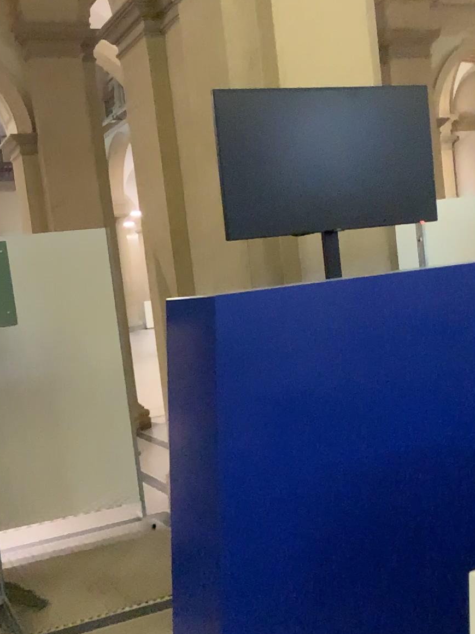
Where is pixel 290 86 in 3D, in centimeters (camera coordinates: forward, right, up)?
(434, 26, 114)

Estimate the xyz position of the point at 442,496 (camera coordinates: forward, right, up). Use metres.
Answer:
(3.23, 0.76, -0.67)

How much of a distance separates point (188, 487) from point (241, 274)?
1.64m

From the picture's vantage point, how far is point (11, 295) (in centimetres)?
432

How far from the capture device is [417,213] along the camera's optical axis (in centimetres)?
349

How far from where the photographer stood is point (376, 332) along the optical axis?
3.11m

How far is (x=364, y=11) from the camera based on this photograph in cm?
448

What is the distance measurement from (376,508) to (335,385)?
478mm

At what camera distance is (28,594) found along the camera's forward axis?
14.2ft

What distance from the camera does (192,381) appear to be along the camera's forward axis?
9.83ft

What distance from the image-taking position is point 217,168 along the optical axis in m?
3.23

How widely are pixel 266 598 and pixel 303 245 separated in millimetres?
1767

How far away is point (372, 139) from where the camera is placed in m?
3.38

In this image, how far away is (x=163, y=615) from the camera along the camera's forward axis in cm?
401

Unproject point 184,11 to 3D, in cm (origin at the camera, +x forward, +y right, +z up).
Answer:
(454, -27, 157)
